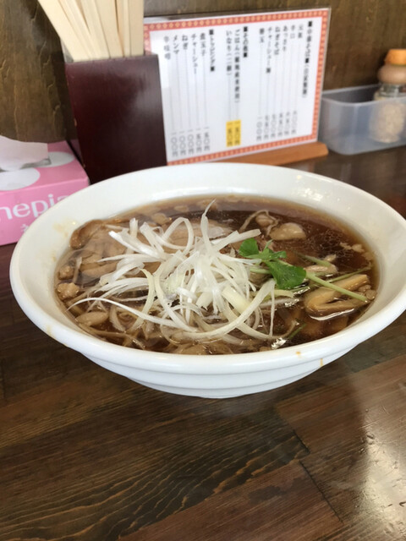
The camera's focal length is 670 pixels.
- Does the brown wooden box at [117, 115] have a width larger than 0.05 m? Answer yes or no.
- Yes
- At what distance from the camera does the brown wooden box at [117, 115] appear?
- 0.811 m
